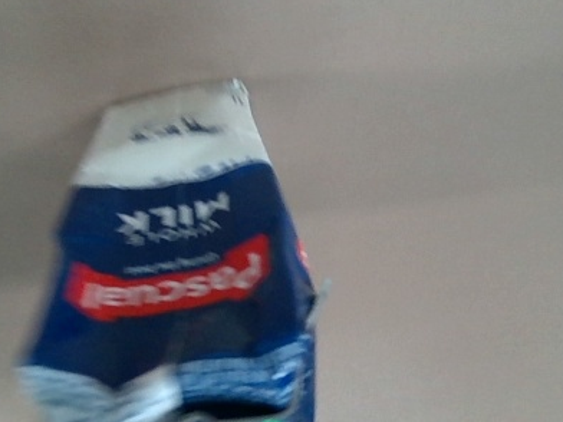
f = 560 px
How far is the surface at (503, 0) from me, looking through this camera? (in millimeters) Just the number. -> 292
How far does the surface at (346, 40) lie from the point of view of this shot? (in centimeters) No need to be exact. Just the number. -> 29
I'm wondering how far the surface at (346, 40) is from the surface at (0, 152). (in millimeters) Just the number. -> 186
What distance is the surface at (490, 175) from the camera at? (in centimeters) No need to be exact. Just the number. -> 34
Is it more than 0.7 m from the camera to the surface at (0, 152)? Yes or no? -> No
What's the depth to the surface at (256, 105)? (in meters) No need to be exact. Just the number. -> 0.29
